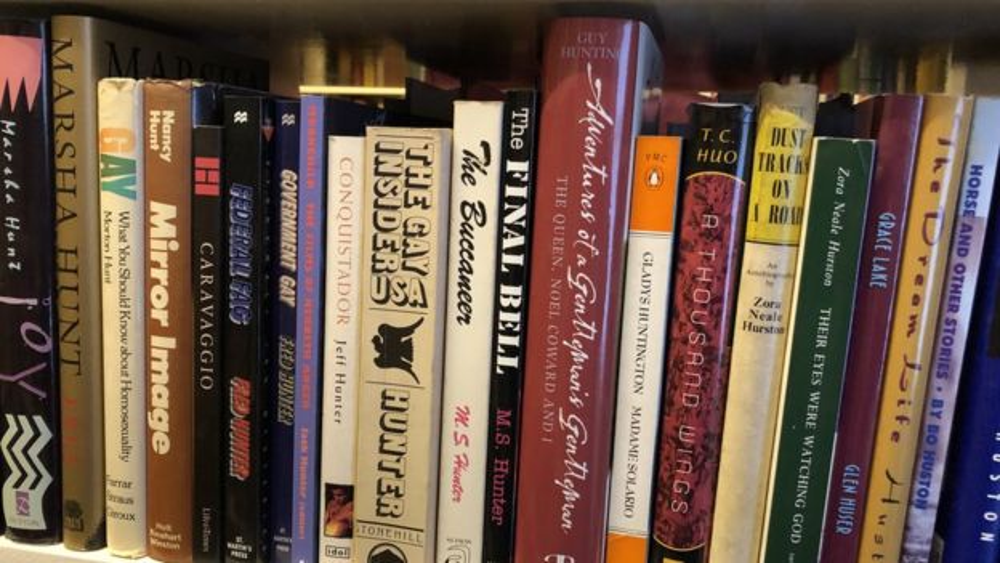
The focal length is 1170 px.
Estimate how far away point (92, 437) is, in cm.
53.6
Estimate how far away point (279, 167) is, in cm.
51.1
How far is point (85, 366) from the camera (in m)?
0.531
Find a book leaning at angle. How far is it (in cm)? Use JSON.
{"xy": [80, 228], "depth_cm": 52.3}
